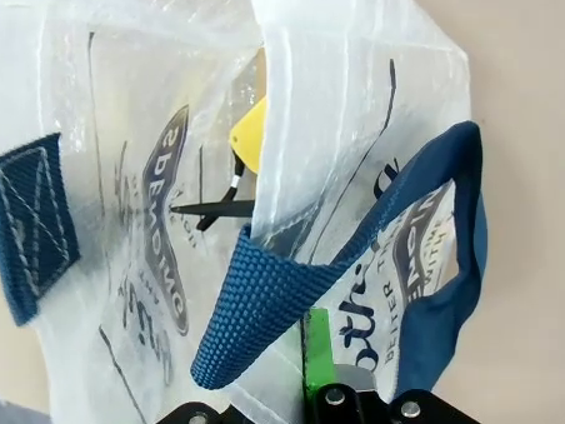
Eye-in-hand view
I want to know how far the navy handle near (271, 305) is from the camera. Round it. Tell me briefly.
It's roughly 9 cm from the lens.
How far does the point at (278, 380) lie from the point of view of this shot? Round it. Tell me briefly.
It's 10 cm away.
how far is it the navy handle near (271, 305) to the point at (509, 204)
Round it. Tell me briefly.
approx 30 cm
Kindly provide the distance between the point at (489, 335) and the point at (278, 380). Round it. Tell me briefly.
~33 cm
